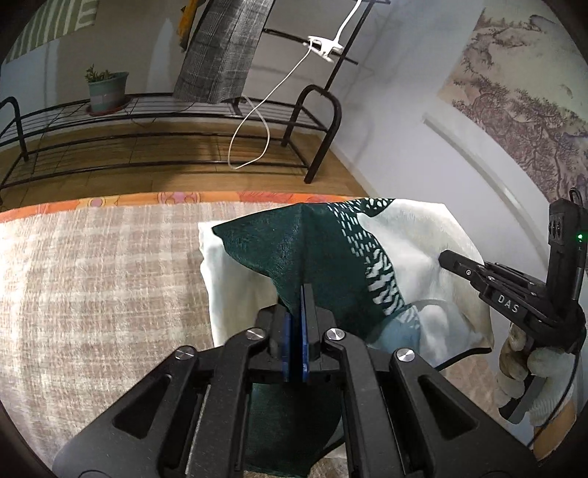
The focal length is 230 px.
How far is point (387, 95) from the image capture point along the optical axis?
939mm

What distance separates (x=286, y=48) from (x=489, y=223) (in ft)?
4.057

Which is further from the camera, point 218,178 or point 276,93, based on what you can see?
point 276,93

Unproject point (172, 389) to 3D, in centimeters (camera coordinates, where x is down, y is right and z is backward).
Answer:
(4.6, -3.6, -4.6)

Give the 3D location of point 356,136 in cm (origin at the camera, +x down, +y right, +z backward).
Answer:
(-55.0, 35.0, -118.2)

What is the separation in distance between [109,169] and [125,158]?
84 mm

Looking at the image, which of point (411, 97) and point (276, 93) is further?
point (276, 93)

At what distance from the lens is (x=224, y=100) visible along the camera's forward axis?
526mm

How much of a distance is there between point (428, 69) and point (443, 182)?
539mm

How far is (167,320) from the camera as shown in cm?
15.4

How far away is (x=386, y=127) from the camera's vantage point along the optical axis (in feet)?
3.247

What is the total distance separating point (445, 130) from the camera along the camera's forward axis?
0.702 m

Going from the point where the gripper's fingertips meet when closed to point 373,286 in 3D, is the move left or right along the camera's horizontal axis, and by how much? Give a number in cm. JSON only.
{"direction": "right", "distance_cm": 5.2}

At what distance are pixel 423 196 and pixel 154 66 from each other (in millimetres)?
1368

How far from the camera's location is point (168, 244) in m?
0.201

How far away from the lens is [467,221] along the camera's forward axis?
67.9 centimetres

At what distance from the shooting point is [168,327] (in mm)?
151

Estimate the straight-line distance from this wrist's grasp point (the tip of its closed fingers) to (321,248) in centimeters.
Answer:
3.0

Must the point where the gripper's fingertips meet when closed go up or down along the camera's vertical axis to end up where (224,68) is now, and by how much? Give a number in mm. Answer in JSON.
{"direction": "up", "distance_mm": 419}

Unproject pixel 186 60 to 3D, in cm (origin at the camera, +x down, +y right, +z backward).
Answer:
(-41.3, -26.1, -37.9)

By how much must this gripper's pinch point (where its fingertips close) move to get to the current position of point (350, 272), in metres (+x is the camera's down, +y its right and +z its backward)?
(-0.010, 0.034, -0.006)

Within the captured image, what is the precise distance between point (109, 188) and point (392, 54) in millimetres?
1416

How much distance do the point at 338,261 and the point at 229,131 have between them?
3.589 ft

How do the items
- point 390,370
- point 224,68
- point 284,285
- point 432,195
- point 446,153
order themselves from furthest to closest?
point 432,195, point 446,153, point 224,68, point 284,285, point 390,370

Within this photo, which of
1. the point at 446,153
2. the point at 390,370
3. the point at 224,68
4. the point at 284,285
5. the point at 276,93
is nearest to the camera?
the point at 390,370

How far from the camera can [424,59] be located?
0.687 m

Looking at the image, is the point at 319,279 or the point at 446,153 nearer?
the point at 319,279
